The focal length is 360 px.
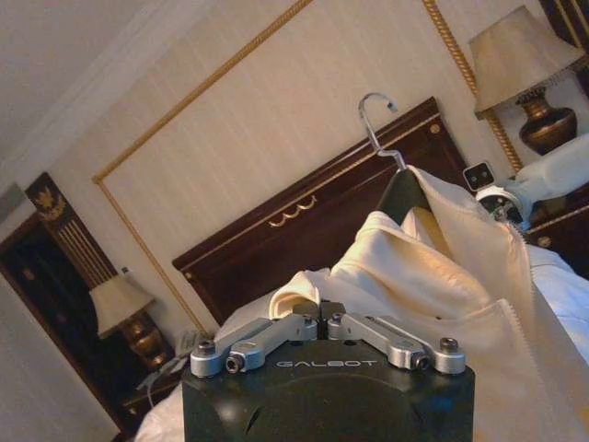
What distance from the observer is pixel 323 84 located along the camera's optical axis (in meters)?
2.004

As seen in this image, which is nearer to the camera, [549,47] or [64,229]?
[549,47]

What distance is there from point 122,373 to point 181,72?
284.1cm

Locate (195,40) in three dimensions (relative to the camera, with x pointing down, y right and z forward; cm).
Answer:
(-109.7, -59.6, 213.6)

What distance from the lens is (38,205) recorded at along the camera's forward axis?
2.847m

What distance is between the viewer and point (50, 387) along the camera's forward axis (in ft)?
10.429

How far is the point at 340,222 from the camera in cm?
215.5

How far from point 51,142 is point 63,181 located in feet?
0.969

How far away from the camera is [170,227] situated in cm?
256.7

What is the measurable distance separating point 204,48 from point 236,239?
1177mm

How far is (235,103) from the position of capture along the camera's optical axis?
2178 mm

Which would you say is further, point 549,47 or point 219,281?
point 219,281

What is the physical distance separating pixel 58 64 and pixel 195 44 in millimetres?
817

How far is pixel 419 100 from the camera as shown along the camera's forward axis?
189.0 cm

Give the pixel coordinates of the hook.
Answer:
(372, 136)

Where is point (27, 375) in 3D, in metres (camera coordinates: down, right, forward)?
(1.281, -2.303, 3.083)

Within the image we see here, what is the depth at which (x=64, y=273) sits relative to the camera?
3.220 metres

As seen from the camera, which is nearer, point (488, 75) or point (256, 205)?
point (488, 75)
